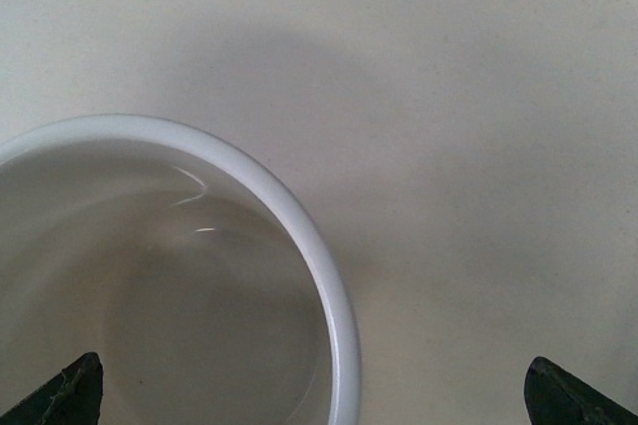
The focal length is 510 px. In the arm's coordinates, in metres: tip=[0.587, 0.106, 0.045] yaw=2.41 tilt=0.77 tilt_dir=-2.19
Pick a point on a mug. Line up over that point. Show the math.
Mug: at (204, 227)
Spot straight below the gripper: (312, 371)
Offset right in the image: about -0.039 m
Offset up in the image: about 0.050 m
Image right, in the arm's axes = (cos(yaw), sin(yaw)) = (cos(2.41), sin(2.41)) = (-0.744, 0.668)
Image up, in the arm's axes = (-sin(yaw), cos(yaw)) = (-0.668, -0.744)
Move = offset right * image right + offset up * image up = -0.039 * (-0.744, 0.668) + 0.050 * (-0.668, -0.744) = (-0.004, -0.063) m
Goal = tip + move = (0.587, 0.106) + (-0.004, -0.063) = (0.583, 0.043) m
Distance to move = sqrt((-0.004)^2 + (-0.063)^2) = 0.063 m
Lined up to begin with (within 0.02 m)? 0.063 >= 0.02, so no
